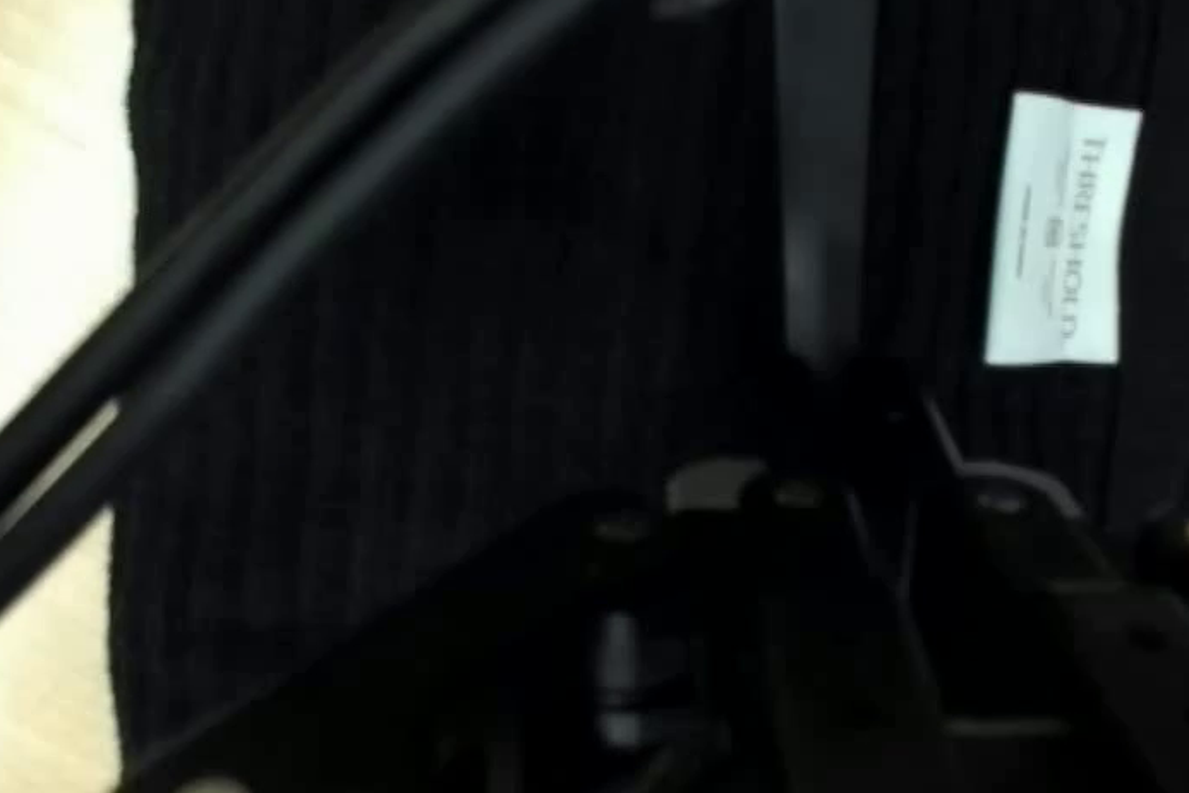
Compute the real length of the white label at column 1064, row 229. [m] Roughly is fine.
0.04m
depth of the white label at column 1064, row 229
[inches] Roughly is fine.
7in
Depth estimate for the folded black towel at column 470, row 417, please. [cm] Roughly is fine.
18cm
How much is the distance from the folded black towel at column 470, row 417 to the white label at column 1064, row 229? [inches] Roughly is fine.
4in
